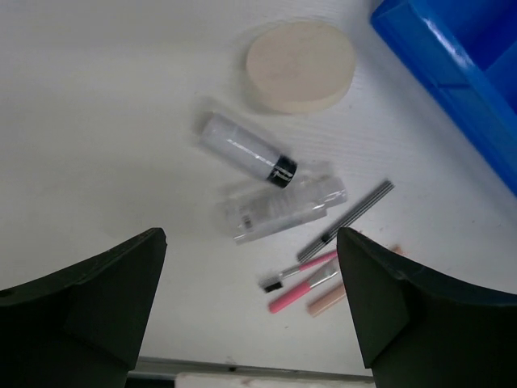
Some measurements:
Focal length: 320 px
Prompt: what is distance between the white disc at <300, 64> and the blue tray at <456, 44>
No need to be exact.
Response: Around 108 millimeters

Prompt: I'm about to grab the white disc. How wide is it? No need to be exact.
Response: Around 86 millimeters

